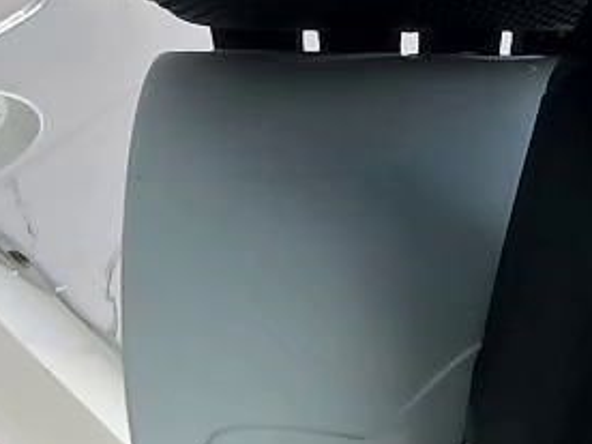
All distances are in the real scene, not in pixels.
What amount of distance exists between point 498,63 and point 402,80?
0.014 metres

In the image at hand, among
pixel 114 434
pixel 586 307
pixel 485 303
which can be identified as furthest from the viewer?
pixel 114 434

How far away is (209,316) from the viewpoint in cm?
8.4

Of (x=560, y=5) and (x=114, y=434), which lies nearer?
(x=560, y=5)

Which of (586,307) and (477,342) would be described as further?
(477,342)

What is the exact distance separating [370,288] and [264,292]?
0.51 inches

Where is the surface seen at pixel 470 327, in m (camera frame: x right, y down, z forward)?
(0.022, 0.013, 0.080)

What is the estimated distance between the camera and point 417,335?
0.270 ft

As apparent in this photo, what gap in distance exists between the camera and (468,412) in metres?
0.080

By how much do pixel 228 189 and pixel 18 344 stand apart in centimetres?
29.5

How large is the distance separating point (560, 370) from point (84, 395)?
0.318 m

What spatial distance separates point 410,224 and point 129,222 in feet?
0.112

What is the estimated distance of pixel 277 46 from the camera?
0.307 ft

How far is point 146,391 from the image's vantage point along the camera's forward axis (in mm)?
86

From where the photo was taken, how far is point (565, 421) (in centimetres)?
6.1

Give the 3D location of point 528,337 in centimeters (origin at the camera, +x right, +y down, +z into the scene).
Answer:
(2.4, 1.2, 6.6)

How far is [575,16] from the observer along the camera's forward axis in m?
0.069

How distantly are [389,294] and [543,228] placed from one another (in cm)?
2.5

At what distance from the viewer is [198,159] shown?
83 millimetres

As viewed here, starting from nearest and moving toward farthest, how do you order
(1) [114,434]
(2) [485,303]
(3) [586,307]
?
(3) [586,307]
(2) [485,303]
(1) [114,434]

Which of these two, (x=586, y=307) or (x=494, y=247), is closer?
(x=586, y=307)

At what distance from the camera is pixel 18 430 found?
0.338 metres

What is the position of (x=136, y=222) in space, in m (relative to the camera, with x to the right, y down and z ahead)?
(-0.019, 0.000, 0.085)
